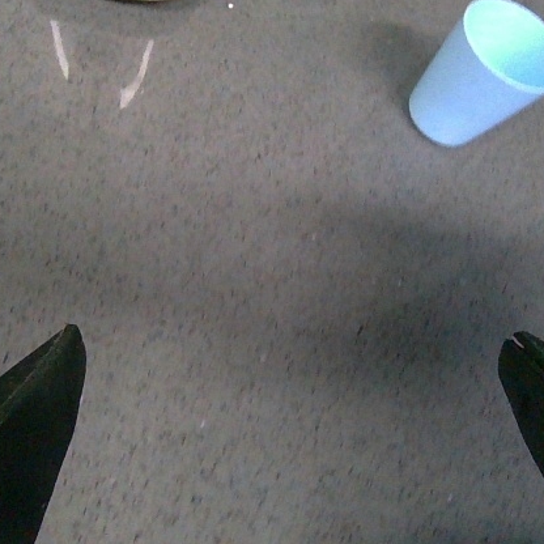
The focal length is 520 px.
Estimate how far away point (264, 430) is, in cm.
26.9
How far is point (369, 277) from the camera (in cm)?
32.6
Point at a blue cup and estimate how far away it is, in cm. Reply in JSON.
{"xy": [517, 67], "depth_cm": 36.7}
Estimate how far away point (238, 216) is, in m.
0.320
